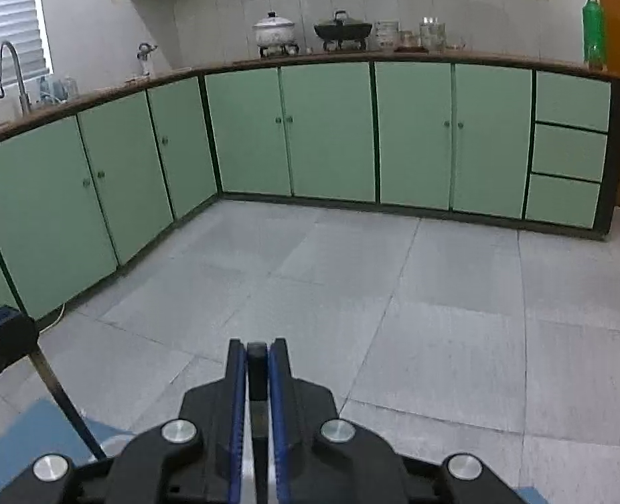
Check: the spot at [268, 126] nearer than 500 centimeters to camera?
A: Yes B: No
A
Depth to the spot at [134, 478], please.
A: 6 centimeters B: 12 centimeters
A
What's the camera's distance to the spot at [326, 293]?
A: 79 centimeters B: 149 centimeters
B
